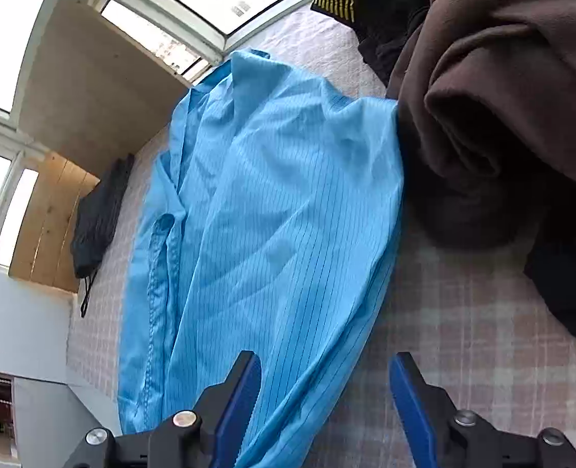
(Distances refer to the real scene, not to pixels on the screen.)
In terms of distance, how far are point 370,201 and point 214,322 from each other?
186 mm

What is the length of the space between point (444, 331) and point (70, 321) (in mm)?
1085

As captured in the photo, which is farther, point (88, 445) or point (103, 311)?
point (103, 311)

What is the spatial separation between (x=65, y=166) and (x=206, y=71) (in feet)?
2.129

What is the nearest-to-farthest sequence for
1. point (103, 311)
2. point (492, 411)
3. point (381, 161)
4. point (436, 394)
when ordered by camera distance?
point (436, 394) < point (492, 411) < point (381, 161) < point (103, 311)

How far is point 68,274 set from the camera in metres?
0.826

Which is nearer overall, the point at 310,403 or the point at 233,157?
the point at 310,403

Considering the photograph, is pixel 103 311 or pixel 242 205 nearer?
pixel 242 205

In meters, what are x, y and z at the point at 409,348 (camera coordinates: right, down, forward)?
(0.074, 0.070, 0.174)

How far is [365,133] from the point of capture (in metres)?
0.212

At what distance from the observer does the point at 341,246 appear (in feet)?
0.682

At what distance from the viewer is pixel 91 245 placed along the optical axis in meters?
0.670

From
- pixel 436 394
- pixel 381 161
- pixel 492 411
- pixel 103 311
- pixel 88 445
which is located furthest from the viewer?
pixel 103 311

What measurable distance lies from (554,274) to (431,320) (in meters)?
0.080

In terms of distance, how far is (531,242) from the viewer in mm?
143

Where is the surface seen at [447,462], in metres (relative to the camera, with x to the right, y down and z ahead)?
(0.036, 0.053, 0.052)

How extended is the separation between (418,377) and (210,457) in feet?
0.225

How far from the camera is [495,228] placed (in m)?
0.156

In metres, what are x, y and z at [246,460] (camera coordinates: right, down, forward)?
(-0.032, 0.147, 0.167)

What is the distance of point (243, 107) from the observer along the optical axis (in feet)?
1.249

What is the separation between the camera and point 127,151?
78.0cm

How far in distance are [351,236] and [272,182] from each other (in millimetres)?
109

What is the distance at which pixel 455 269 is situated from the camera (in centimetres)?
17.2
